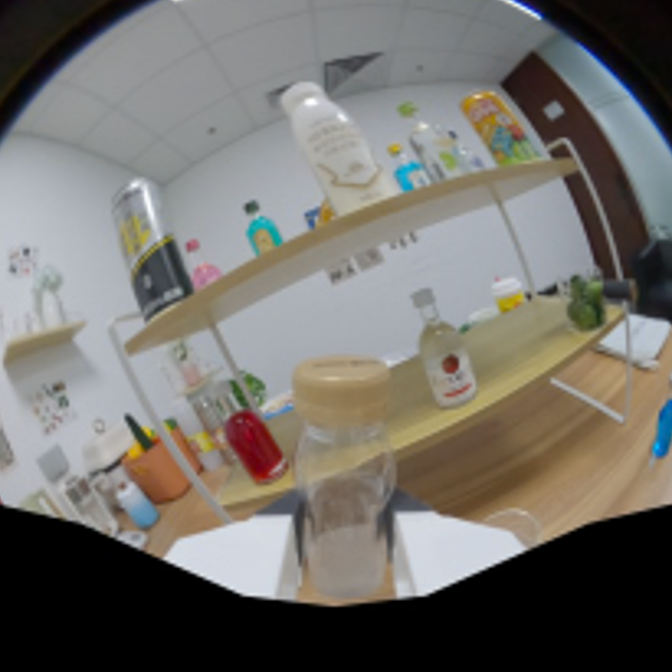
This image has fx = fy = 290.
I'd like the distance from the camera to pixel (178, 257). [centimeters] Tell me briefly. Somewhere near 21.6 cm.
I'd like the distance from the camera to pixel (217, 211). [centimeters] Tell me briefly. Somewhere near 194.1 cm.
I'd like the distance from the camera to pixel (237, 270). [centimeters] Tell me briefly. Somewhere near 18.3 cm.
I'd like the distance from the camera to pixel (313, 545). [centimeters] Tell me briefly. Somewhere near 9.5 cm.
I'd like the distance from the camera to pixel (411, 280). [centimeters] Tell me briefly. Somewhere near 199.8 cm.
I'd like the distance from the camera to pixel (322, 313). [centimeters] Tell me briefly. Somewhere near 204.0 cm.
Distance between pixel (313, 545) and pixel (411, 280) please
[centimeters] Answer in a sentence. That's roughly 204.2 cm.
